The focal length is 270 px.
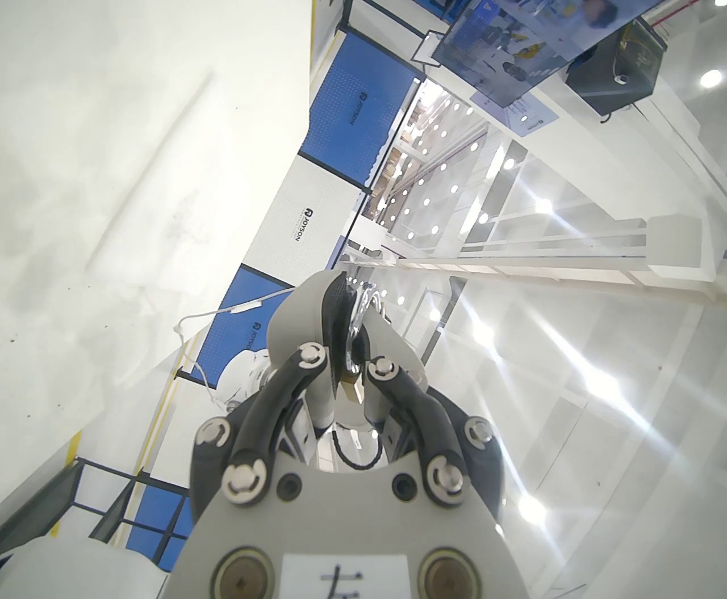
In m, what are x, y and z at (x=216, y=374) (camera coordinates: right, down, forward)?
(-1.667, 0.907, 3.260)

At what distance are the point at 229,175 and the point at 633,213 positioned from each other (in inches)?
198.88

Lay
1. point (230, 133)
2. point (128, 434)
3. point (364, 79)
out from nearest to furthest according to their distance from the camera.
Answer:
1. point (230, 133)
2. point (128, 434)
3. point (364, 79)

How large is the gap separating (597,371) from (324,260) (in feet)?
14.11

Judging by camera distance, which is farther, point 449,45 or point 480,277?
point 480,277

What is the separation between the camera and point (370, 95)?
9.882 feet

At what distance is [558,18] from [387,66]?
6.628ft

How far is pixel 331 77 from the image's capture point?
292.6 centimetres

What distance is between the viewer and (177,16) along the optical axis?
0.15 meters

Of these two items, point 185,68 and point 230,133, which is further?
point 230,133

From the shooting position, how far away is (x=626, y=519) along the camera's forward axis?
323.0cm

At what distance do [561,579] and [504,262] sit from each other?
5.07m

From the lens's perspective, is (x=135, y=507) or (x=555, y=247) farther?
(x=555, y=247)

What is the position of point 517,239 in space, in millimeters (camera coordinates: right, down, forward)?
(3001, -1108, 4901)

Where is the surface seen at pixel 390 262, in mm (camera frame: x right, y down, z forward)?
(915, -915, 6699)

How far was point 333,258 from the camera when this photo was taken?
10.609 feet

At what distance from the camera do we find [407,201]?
7.32 metres

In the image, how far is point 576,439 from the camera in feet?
12.80

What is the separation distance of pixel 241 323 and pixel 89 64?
3.35 meters

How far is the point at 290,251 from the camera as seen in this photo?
3.16m

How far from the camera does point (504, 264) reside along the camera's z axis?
15.491ft

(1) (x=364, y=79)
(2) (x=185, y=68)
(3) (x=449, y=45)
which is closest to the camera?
(2) (x=185, y=68)

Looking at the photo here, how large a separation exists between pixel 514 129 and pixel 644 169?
1.55 metres
